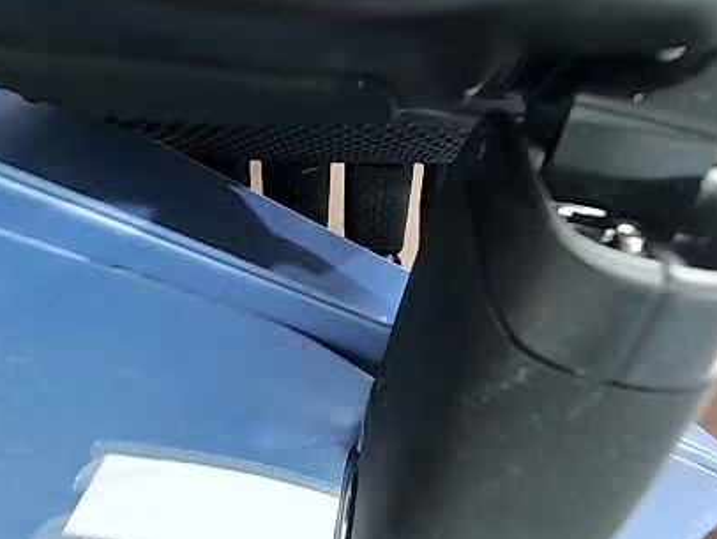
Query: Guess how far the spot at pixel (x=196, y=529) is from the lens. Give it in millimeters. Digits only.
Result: 111
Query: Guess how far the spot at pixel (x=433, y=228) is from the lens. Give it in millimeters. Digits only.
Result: 68
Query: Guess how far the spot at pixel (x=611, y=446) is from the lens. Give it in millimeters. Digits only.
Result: 64
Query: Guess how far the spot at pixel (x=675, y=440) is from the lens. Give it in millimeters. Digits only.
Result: 66
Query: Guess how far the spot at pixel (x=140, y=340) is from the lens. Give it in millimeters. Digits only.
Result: 89
